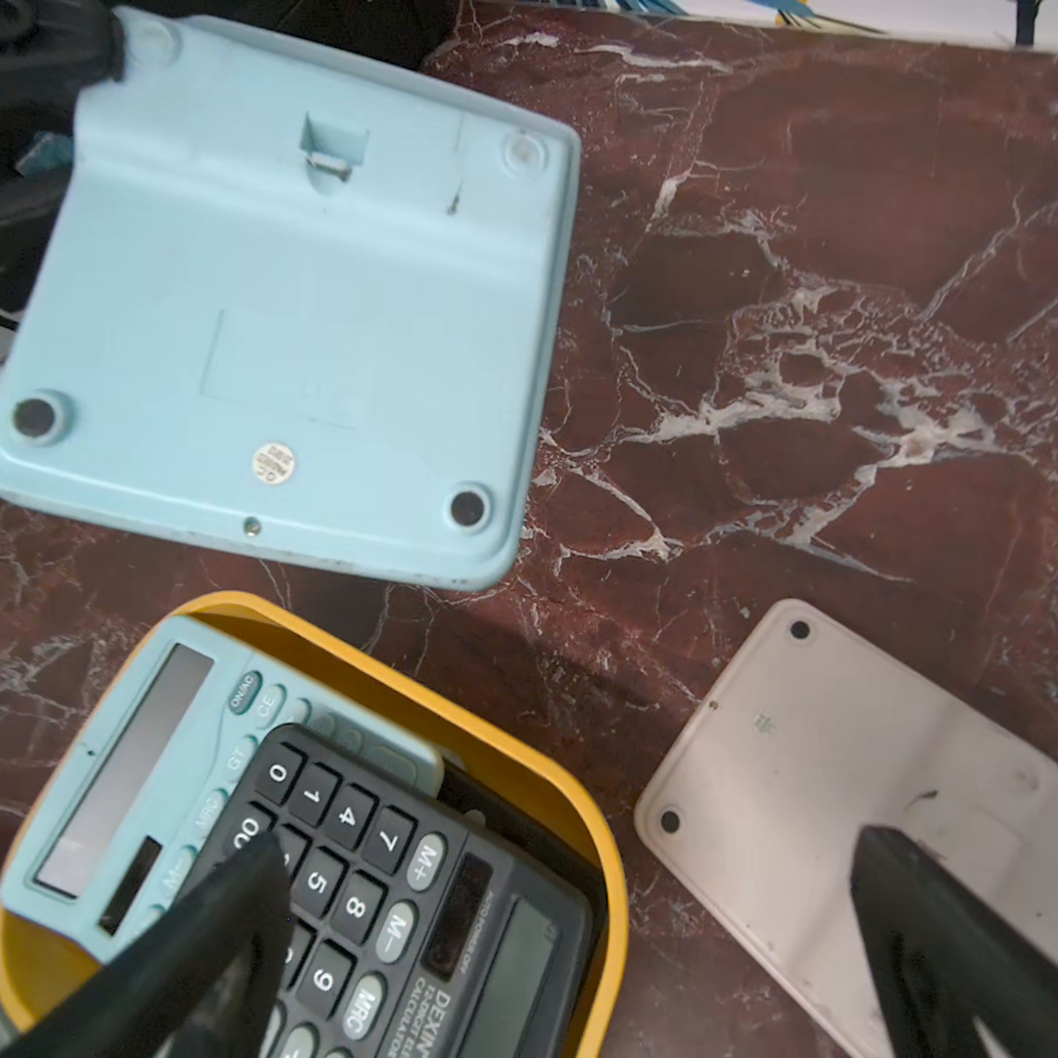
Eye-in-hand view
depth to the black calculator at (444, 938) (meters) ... 0.20
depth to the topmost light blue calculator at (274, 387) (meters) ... 0.13
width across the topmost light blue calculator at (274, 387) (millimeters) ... 113
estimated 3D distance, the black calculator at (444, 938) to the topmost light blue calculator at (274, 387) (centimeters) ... 17
